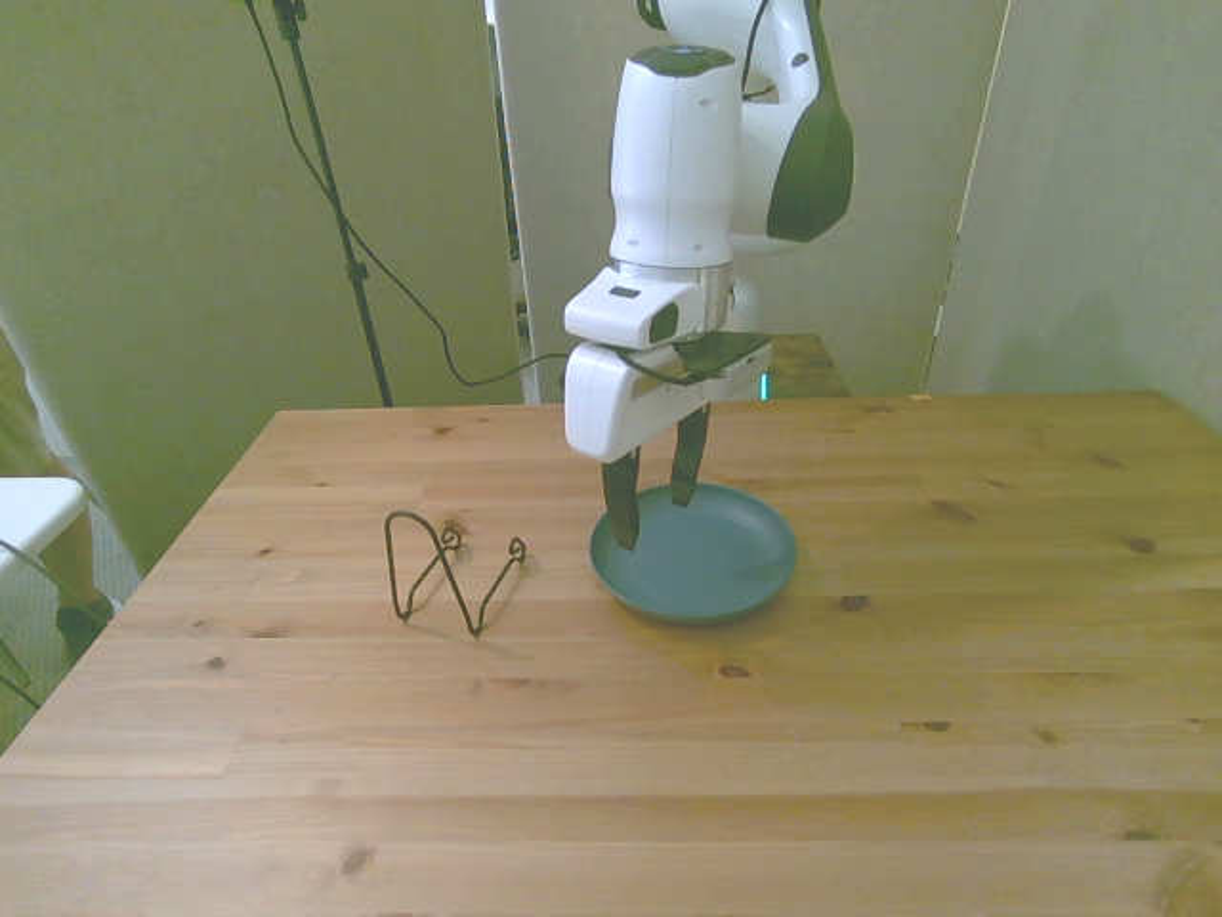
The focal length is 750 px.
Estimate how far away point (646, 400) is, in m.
0.532
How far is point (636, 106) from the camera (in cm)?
46.8
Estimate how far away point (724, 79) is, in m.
0.465
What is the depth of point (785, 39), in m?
0.616
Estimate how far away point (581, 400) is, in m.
0.501
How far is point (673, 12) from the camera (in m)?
0.675
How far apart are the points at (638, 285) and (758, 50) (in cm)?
30.1
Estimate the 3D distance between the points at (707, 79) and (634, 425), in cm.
22.4
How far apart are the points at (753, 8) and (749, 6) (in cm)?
0.4
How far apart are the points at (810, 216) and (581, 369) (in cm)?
20.9
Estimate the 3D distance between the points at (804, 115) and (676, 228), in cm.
14.4
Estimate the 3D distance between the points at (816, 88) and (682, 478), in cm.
32.5
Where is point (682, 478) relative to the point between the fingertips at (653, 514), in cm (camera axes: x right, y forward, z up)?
2.6, 1.9, 3.0
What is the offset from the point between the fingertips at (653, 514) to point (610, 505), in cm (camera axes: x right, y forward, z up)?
-3.7, -4.8, 1.1
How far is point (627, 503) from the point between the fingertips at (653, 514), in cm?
6.7
